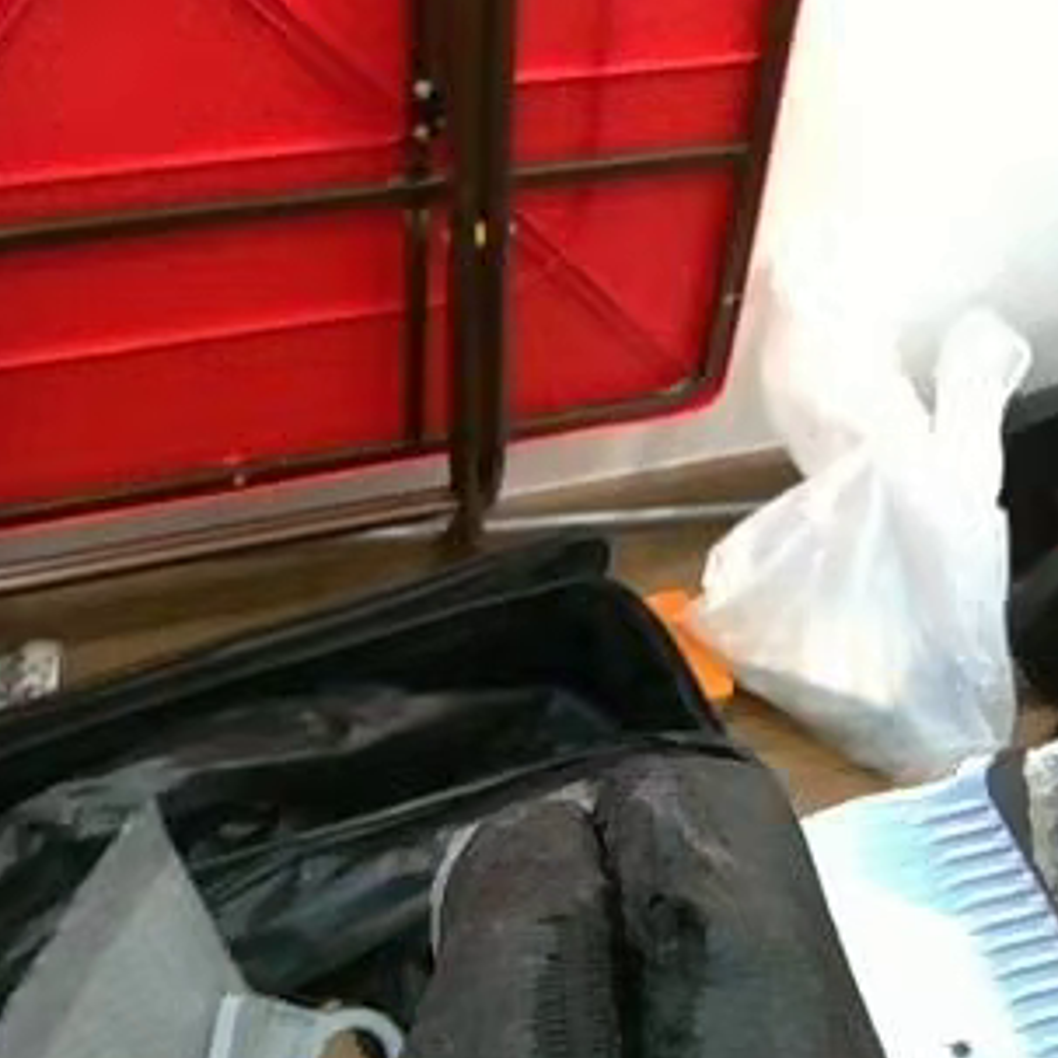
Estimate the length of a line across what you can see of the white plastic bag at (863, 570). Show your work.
Real size ≈ 31.8 cm
Opposite edges: (847, 750), (884, 337)
Size in pixels = √((884 − 847)² + (750 − 337)²) = 415 px
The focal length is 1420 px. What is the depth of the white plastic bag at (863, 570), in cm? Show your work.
Depth = focal length × real size / size in pixels = 1420 × 31.8 / 415 = 108.8 cm
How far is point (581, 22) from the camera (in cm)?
88.9
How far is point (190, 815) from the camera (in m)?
0.729
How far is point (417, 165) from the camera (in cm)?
90.3
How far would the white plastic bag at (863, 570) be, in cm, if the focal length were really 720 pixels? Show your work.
Depth = focal length × real size / size in pixels = 720 × 31.8 / 415 = 55.2 cm
